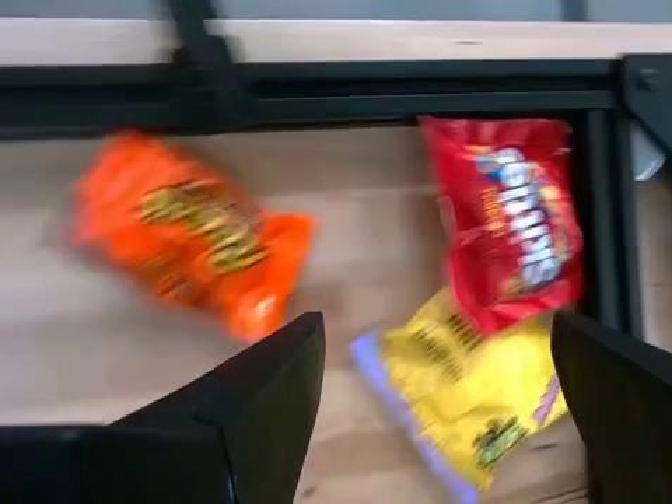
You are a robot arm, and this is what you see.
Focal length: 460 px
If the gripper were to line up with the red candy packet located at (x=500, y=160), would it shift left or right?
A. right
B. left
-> A. right
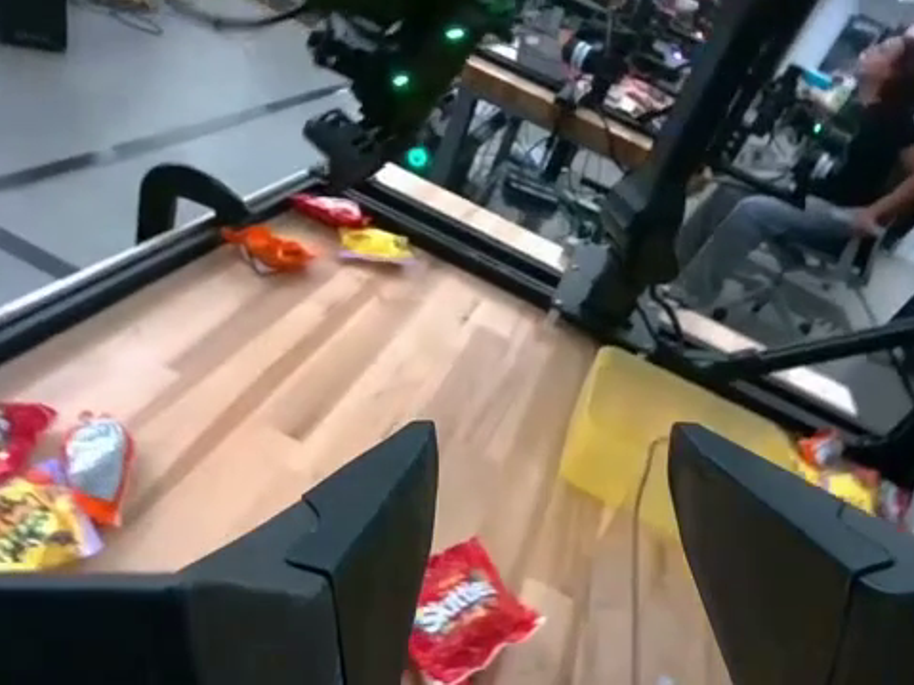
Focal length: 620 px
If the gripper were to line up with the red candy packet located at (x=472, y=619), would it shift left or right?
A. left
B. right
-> A. left
